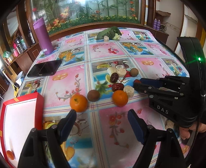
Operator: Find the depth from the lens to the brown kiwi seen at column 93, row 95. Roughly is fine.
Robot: 6 in.
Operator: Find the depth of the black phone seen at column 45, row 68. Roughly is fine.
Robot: 9 in.
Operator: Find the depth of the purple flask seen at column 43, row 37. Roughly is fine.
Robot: 10 in.
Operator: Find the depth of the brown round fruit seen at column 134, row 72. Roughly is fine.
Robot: 7 in.
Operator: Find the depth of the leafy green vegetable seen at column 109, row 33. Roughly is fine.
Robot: 13 in.
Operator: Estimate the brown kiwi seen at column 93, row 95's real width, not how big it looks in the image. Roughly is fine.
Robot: 1 in.
